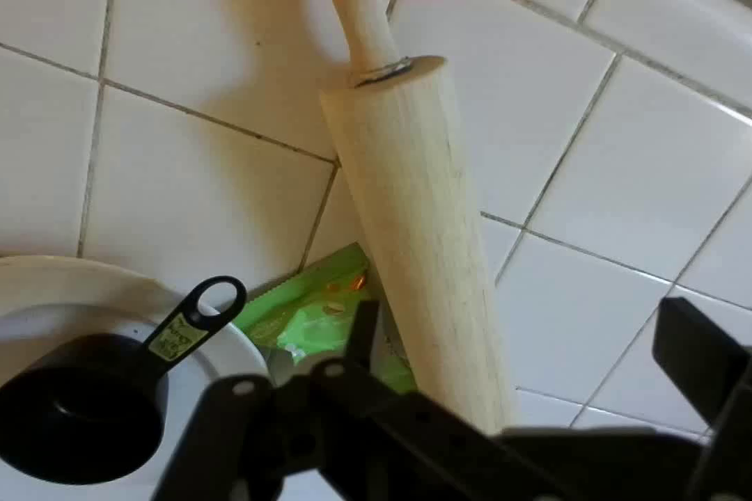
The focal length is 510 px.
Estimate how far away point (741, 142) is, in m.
0.278
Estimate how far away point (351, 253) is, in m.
0.289
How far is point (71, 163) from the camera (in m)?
0.252
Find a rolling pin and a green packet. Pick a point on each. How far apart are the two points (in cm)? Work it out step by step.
Rolling pin: at (391, 115), depth ≈ 20.0 cm
Green packet: at (296, 321), depth ≈ 28.7 cm
Difference across the image ≈ 10.9 cm
Depth difference = 28.7 − 20.0 = 8.7 cm
Straight-line distance = √(difference across the image² + depth difference²) = √(10.9² + 8.7²) = 13.9 cm
